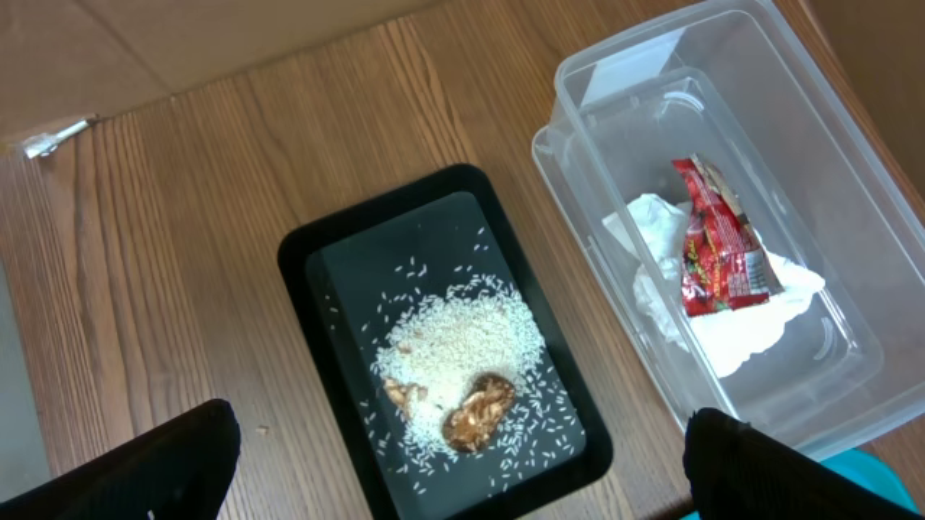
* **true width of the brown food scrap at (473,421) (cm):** 3
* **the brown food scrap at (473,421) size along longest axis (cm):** 7
